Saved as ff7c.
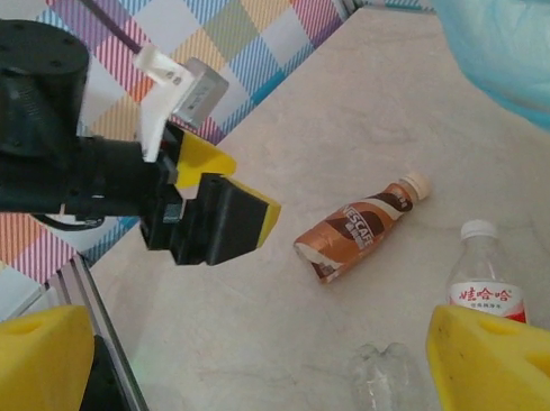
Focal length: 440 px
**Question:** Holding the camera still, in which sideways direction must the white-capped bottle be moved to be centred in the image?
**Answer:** left

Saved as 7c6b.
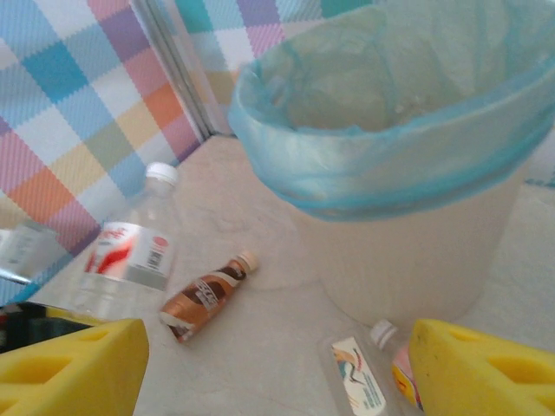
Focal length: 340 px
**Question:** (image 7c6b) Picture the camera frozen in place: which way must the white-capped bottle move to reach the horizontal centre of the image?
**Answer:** right

